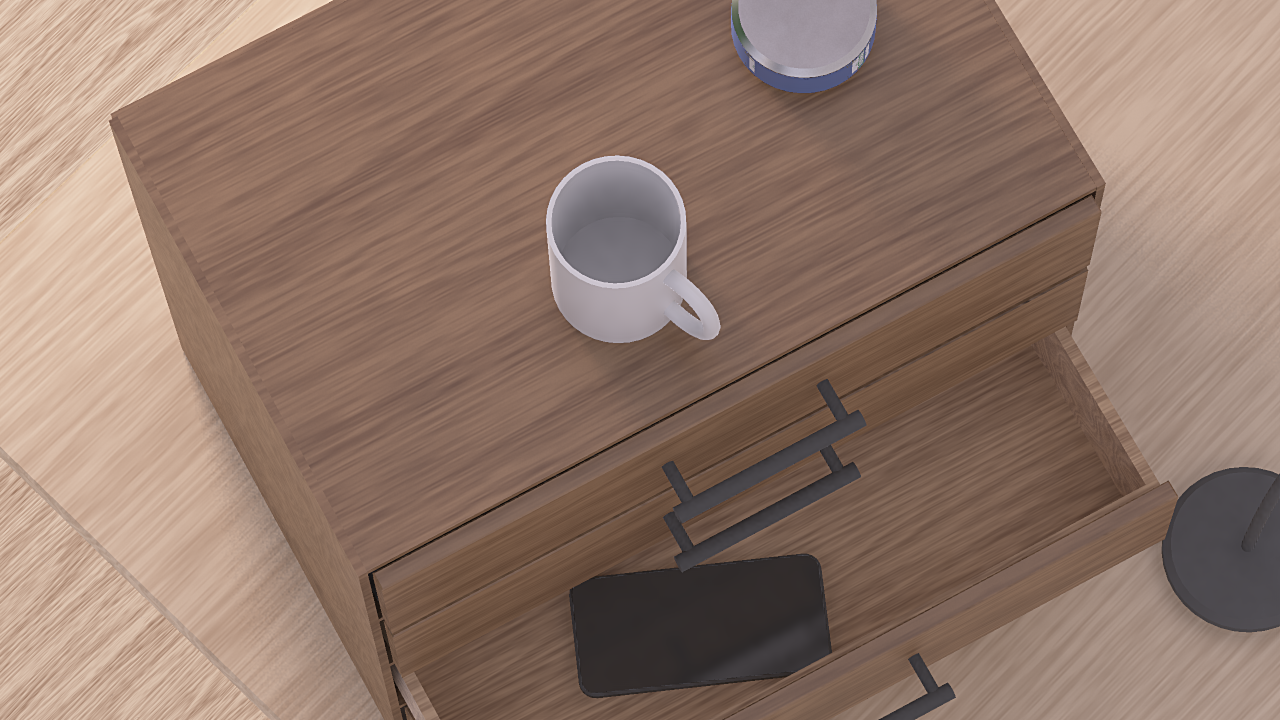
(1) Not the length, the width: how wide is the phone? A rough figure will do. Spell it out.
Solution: Eight centimetres
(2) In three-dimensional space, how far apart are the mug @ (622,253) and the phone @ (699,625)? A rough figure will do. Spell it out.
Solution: Thirty-six centimetres
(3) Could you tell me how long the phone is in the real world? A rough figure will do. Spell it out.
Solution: Sixteen centimetres
